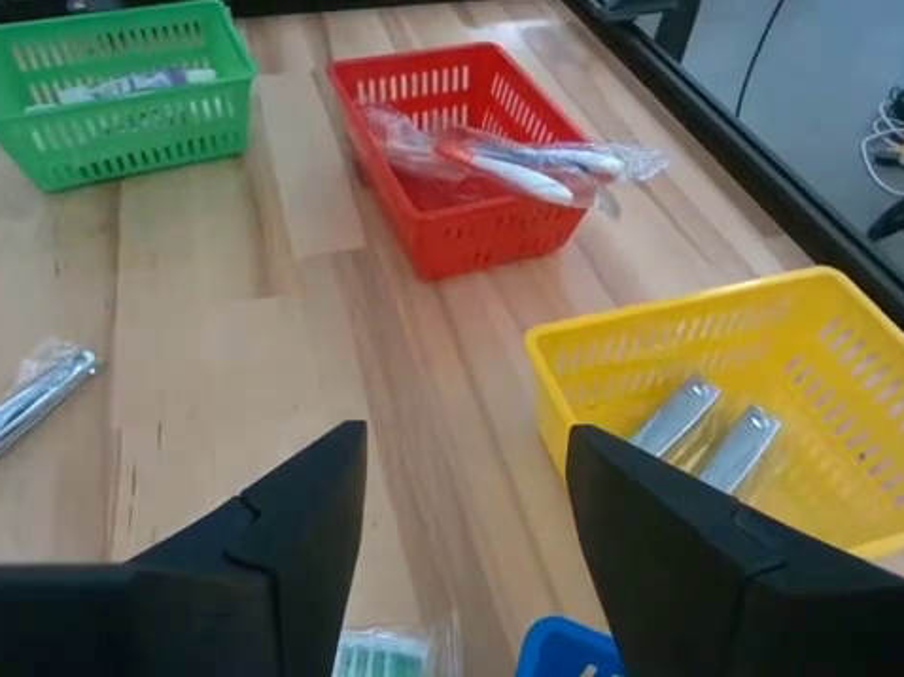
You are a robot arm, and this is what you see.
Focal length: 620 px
how far the red basket seen at (488, 237) from gripper fingers
(in millimetres)

around 216 millimeters

Report the distance the yellow basket seen at (853, 451) lies ahead of the fingertips along the gripper's heading. (in millimetres)

around 134 millimeters

How far should you strafe to line up with the yellow basket seen at (853, 451)? (in millimetres)

right 175 millimeters

In the gripper's frame, what's the up/down move from the current aim to the yellow basket seen at (853, 451)? (in millimetres)

down 81 millimeters

